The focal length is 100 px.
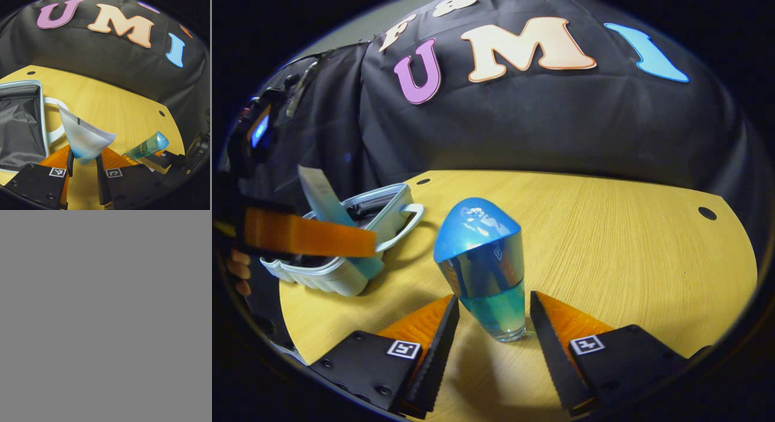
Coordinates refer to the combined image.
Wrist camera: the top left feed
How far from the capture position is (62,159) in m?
0.081

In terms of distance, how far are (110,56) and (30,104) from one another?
0.450 meters

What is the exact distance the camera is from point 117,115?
0.357 m

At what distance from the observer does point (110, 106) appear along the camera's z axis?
38.8 centimetres

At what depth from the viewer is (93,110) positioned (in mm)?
337

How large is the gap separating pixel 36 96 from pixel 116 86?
448mm

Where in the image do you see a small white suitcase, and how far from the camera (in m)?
(11, 125), 0.148 m

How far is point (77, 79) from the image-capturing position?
0.481 m

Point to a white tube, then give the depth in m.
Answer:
(84, 134), 0.077 m

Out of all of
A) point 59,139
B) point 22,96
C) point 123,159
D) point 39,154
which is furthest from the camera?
point 22,96

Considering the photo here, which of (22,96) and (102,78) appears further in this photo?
(102,78)

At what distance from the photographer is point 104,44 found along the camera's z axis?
0.385 meters

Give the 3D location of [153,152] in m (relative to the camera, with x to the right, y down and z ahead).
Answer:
(0.093, 0.093, 0.132)

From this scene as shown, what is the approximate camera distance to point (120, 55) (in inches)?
16.88

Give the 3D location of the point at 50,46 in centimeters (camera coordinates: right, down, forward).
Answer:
(-29.8, -40.7, 38.2)

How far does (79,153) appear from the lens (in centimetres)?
9.3

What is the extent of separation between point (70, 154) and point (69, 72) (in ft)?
1.834

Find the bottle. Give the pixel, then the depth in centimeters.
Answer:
[148, 147], 14.2 centimeters

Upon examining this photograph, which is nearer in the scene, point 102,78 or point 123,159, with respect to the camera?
point 123,159

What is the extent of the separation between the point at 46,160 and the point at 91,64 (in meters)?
0.524
